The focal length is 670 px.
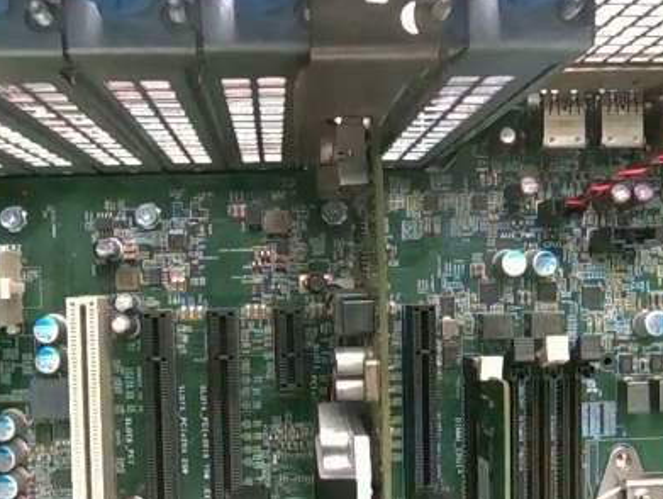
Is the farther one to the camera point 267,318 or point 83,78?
point 267,318

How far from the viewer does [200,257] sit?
21.0 centimetres

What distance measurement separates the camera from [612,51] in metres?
0.177

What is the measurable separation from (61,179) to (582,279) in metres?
0.169

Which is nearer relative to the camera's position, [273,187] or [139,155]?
[139,155]

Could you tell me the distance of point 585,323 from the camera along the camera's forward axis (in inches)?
8.61

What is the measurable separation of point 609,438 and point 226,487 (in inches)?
4.94

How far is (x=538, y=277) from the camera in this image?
0.218 m

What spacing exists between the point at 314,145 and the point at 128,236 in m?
0.072

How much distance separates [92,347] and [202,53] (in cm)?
11.7

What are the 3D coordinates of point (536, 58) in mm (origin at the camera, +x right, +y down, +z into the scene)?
(34, -31, 114)

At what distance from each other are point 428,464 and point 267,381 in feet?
0.189

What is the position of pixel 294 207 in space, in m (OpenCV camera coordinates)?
(-0.012, -0.013, 0.213)

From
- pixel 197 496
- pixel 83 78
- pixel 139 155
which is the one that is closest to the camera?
pixel 83 78

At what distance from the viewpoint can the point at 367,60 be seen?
0.352ft

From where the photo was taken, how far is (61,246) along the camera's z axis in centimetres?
20.6

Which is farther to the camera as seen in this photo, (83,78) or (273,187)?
(273,187)

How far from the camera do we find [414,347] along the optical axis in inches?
8.20

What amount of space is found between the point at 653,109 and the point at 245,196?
12.8 centimetres

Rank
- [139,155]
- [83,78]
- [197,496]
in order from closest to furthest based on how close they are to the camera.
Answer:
[83,78] < [139,155] < [197,496]

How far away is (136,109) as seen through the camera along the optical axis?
136 millimetres

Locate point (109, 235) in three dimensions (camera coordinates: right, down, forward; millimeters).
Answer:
(-70, -4, 208)

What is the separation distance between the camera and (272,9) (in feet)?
0.338
